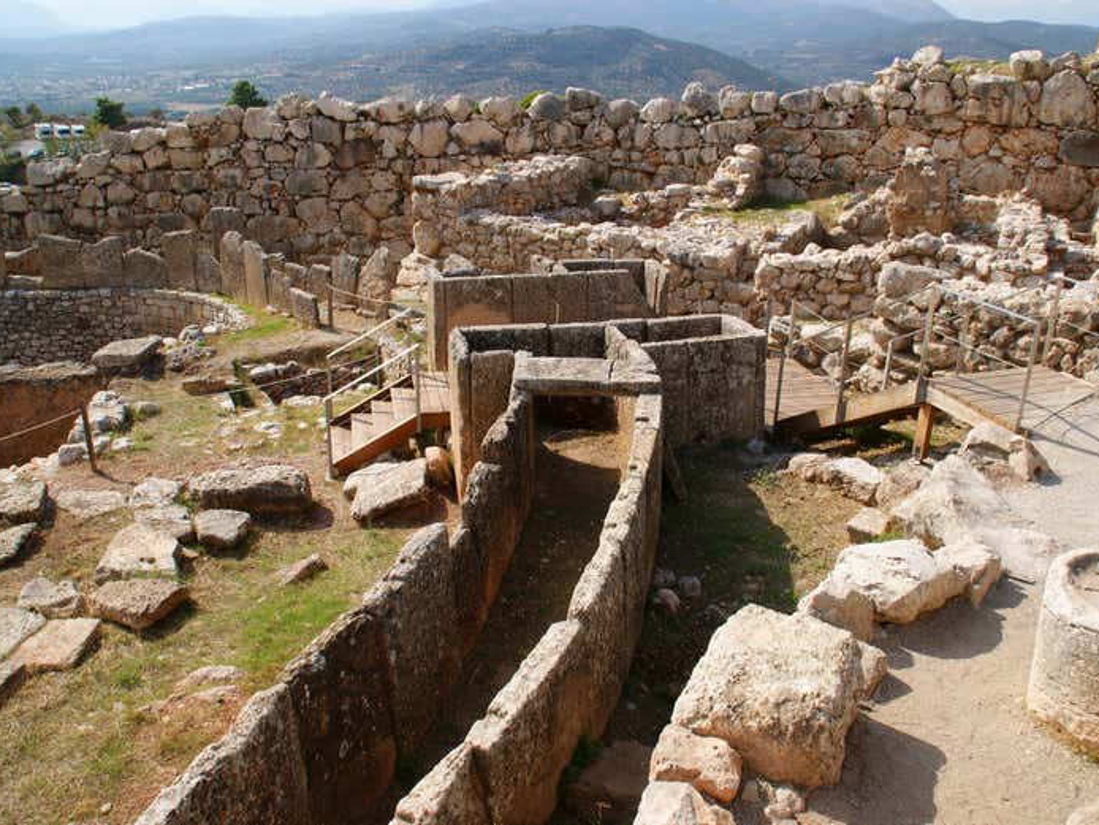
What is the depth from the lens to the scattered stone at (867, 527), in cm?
773.0
